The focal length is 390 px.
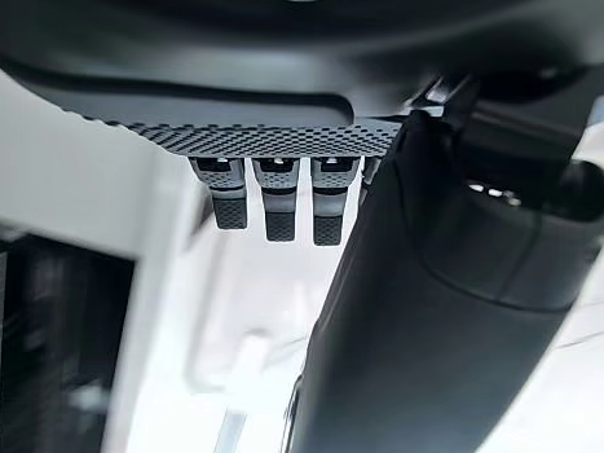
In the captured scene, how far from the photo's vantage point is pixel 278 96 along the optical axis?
6.2cm

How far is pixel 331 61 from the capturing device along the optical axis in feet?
0.17

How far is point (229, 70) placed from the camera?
55mm

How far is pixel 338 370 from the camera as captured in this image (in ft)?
0.21

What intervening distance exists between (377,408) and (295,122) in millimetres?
50

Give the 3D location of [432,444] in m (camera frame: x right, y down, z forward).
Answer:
(0.022, 0.036, 0.064)

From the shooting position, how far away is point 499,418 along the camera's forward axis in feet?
0.20

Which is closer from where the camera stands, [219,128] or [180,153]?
[219,128]

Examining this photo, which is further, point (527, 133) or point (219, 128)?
point (219, 128)

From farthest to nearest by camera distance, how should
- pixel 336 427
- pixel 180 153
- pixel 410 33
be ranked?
pixel 180 153 > pixel 336 427 > pixel 410 33

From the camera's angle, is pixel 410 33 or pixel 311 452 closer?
pixel 410 33

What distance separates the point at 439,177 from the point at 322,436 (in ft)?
0.16

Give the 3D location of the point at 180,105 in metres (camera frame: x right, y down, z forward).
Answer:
(-0.020, -0.020, 0.066)

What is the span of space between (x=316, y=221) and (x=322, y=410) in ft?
0.44

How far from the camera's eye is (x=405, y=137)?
0.185ft

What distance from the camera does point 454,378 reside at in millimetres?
57

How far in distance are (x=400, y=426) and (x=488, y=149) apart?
0.148 feet

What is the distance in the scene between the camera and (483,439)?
6.3cm

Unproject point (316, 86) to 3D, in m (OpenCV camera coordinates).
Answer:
(0.002, -0.021, 0.058)

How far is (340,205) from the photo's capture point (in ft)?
0.60

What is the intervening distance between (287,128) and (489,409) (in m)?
0.06

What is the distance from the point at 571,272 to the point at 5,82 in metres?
0.63

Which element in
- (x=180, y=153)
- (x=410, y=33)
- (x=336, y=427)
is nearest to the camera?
(x=410, y=33)
